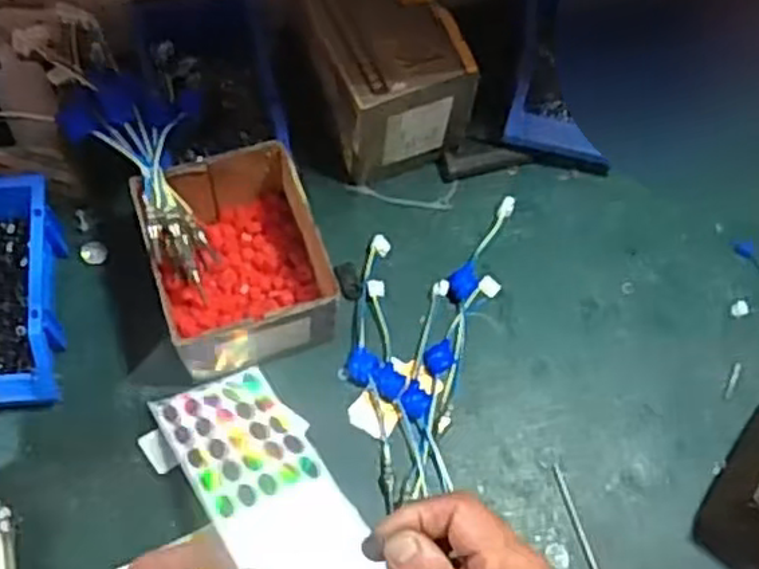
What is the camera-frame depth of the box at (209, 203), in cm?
71.1
